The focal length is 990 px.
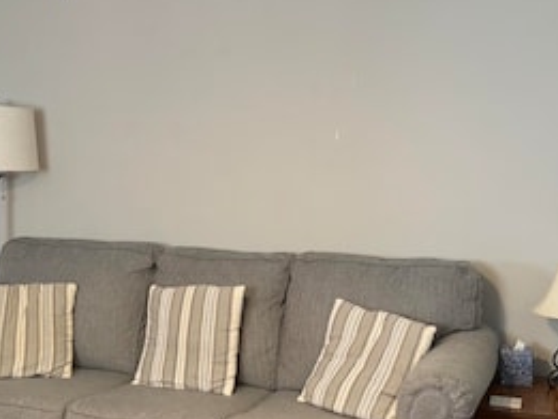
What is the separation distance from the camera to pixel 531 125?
12.3 ft

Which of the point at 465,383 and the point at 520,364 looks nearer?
the point at 465,383

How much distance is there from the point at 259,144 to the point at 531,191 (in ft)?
3.58

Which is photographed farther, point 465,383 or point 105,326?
point 105,326

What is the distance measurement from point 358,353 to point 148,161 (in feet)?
4.46

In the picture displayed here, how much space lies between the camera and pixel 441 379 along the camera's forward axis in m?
3.00

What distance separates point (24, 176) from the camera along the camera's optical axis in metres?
4.43

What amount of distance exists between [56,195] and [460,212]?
1.78 metres

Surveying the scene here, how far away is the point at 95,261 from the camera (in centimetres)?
407

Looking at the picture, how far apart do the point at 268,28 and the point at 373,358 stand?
1.44 meters

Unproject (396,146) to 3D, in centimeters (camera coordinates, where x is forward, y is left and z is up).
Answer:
(389, -46, 25)

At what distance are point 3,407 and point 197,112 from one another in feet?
4.76

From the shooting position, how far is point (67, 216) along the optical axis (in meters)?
4.38

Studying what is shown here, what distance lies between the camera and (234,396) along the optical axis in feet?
11.8

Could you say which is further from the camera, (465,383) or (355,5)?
(355,5)

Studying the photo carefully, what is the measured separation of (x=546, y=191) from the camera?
3.73 metres

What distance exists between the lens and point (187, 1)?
4.14 meters

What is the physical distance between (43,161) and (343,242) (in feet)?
4.64

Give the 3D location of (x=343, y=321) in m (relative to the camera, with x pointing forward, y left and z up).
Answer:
(3.56, -0.23, -0.40)

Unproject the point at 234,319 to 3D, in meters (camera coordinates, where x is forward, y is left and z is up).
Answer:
(3.72, 0.17, -0.41)

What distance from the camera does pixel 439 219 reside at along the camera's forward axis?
3861 mm
